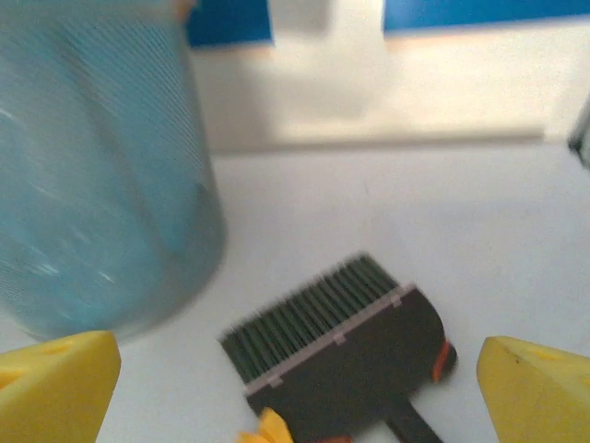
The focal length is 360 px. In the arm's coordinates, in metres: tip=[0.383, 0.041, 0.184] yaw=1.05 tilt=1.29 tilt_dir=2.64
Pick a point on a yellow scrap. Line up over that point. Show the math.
Yellow scrap: at (267, 429)
Going straight down, the gripper lands: below the image
Error right in the image ≈ -0.031 m
Error up in the image ≈ 0.030 m
Image right, in the arm's axes = (cos(yaw), sin(yaw)) = (cos(1.05), sin(1.05)) = (0.498, 0.867)
Image up, in the arm's axes = (-sin(yaw), cos(yaw)) = (-0.867, 0.498)
Move = error right × image right + error up × image up = -0.031 × (0.498, 0.867) + 0.030 × (-0.867, 0.498) = (-0.041, -0.012) m
New position = tip + move = (0.383, 0.041) + (-0.041, -0.012) = (0.342, 0.029) m
Distance to move = √((-0.041)² + (-0.012)²) = 0.043 m
Lined up before moving (within 0.02 m)? 0.043 ≥ 0.02, so no
